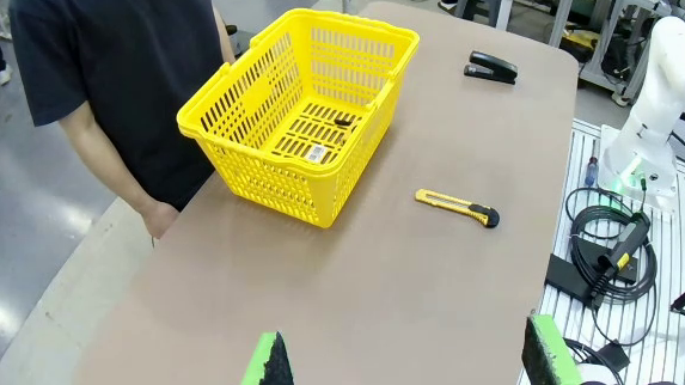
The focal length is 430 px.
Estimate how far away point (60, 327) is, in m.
1.404
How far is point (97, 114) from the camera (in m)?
0.677
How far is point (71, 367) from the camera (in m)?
1.306
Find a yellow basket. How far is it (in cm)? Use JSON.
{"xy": [291, 121], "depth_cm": 81.6}
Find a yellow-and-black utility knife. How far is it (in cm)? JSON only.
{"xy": [484, 214], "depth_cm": 69.4}
